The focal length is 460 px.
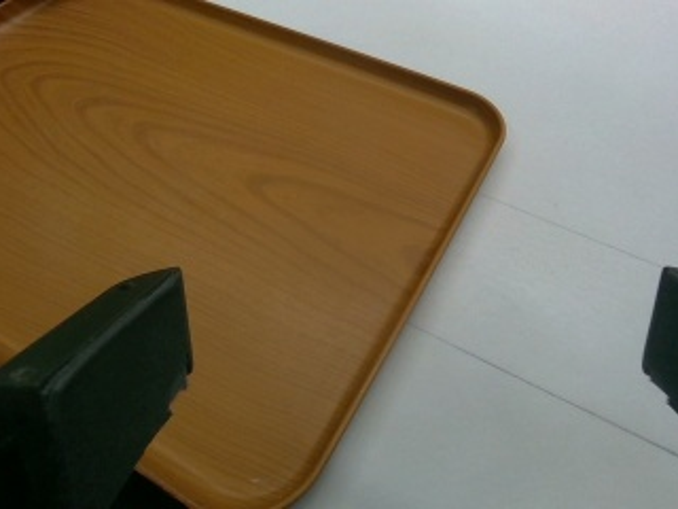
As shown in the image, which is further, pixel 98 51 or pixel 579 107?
pixel 98 51

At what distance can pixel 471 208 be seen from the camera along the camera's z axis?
26.0 centimetres

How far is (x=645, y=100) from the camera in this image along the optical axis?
1.005 ft

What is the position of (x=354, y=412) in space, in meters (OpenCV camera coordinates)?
(0.007, 0.068, 0.199)

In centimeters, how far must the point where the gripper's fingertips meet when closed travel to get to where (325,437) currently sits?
11.3

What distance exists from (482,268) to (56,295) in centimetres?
21.6

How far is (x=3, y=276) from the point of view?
0.24 metres

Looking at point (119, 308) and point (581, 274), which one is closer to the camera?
point (119, 308)

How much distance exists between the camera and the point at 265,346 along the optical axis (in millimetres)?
219

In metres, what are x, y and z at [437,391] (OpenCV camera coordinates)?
(0.045, 0.062, 0.206)

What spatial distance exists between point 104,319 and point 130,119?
10.65 inches

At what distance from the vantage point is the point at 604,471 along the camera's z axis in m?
0.18

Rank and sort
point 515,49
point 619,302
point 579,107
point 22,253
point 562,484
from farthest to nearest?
point 515,49, point 579,107, point 22,253, point 619,302, point 562,484

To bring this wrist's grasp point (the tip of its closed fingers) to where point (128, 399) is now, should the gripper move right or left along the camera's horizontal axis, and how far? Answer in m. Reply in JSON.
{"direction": "left", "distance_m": 0.049}

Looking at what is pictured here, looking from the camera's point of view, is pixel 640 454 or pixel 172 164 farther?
pixel 172 164

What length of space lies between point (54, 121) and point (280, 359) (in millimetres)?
223

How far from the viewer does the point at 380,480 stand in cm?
18.8

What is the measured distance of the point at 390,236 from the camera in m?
0.25

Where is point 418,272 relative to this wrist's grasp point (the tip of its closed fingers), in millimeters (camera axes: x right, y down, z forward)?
(25, 3, 126)

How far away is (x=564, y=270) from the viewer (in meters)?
0.24

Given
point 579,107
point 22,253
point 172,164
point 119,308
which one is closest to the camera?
point 119,308

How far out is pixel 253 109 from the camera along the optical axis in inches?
12.05

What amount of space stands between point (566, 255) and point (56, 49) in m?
0.37

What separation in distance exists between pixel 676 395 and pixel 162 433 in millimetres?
189

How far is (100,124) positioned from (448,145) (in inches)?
8.71

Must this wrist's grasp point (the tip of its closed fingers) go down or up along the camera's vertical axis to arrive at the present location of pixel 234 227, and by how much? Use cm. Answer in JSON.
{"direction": "up", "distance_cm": 2.1}

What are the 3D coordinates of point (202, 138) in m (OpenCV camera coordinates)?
(-0.084, -0.072, 0.293)
